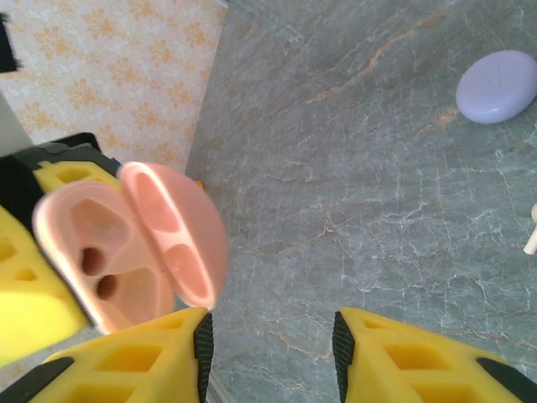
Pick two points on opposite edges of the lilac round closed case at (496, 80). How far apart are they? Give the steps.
Physical span ≈ 4.9 cm
Edge pixels: (496, 52), (496, 122)
Span in pixels = 122 - 52 = 70 px
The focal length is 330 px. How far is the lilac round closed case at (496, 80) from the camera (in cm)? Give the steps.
Distance from the camera = focal length * physical span / span in pixels = 330 * 4.9 / 70 = 23.1 cm
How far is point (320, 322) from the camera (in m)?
0.324
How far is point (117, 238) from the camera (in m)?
0.094
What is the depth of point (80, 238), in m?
0.088
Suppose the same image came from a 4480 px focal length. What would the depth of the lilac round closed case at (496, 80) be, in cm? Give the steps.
Distance from the camera = focal length * physical span / span in pixels = 4480 * 4.9 / 70 = 313.6 cm
